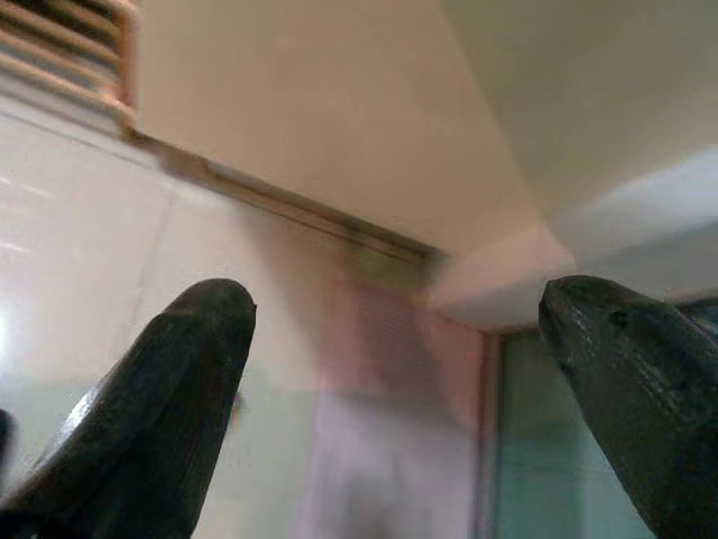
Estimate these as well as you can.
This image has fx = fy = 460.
1. From where this photo was taken, how far away is the spot at (338, 261)? Use cm. Tell me briefly.
Close to 85.6 cm.
2. What's the z-distance of the spot at (74, 185) from the camera? Use cm. Tell me briefly.
Approximately 66.1 cm.
3. What depth would a depth sensor at the camera report for the spot at (383, 376)? Use cm. Tell me briefly.
Maybe 83.9 cm.
4. Pick the nearer of the spot at (407, 510) and the spot at (228, 398). Tell me briefly.
Closer: the spot at (228, 398)
